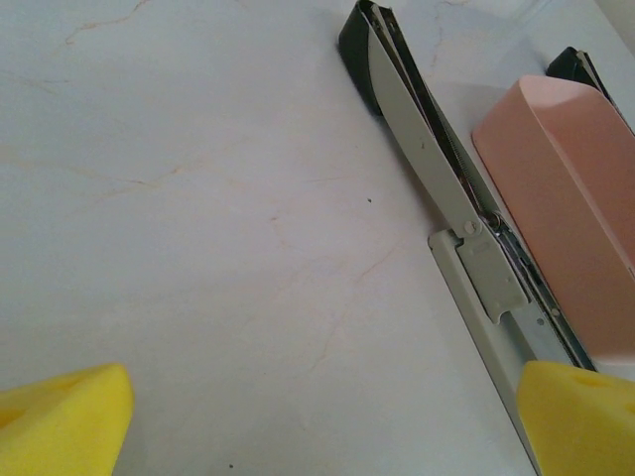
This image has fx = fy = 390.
The Euclidean distance from the surface at (66, 116) to the table near (199, 219) measures 5.8 cm.
The direct distance between the slim black-and-silver metal stapler near (417, 149) and the shallow pink plastic tray near (556, 189) works out to 8.5 cm.
The distance between the lens and the table near (199, 219) is 14.3 cm.
The camera depth at the shallow pink plastic tray near (556, 189) is 21.4 cm.
The surface at (15, 137) lies at roughly 12.5 cm from the camera.
Looking through the camera, the surface at (236, 389) is about 12.4 cm away.
When the surface at (66, 116) and the slim black-and-silver metal stapler near (417, 149) are compared by distance to the camera, the closer is the surface at (66, 116).
The z-distance from the camera to the surface at (141, 435) is 10.7 cm.
